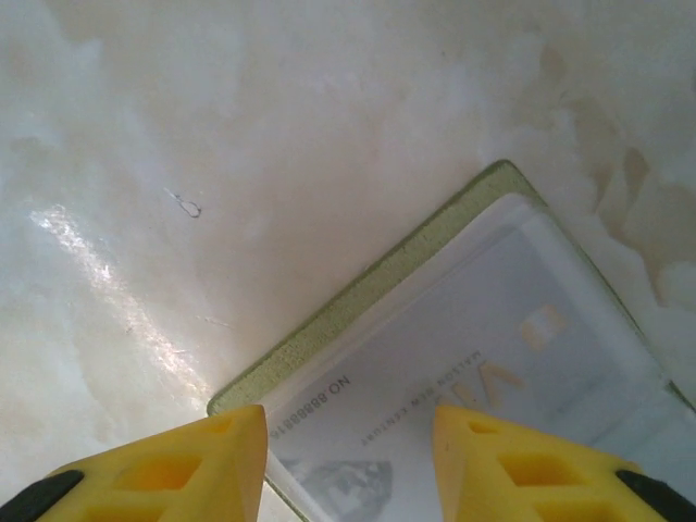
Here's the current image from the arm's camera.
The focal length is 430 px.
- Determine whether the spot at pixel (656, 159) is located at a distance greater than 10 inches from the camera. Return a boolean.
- False
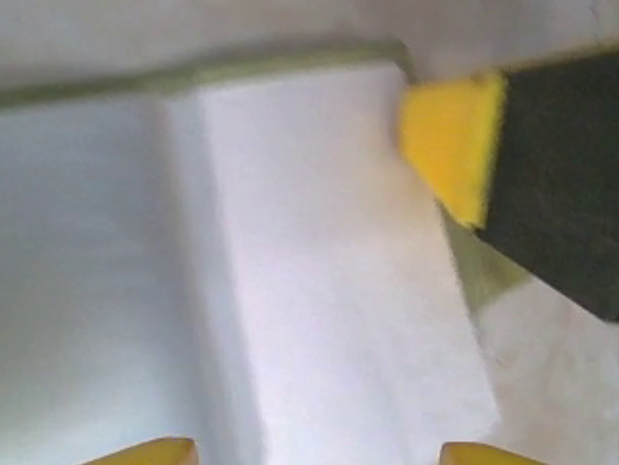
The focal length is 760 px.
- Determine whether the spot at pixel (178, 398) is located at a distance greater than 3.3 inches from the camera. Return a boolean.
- True
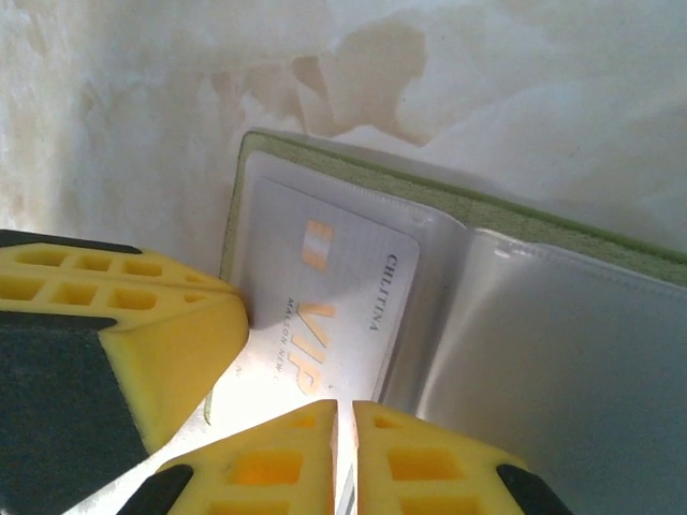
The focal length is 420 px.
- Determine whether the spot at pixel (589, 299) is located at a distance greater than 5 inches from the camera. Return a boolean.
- False
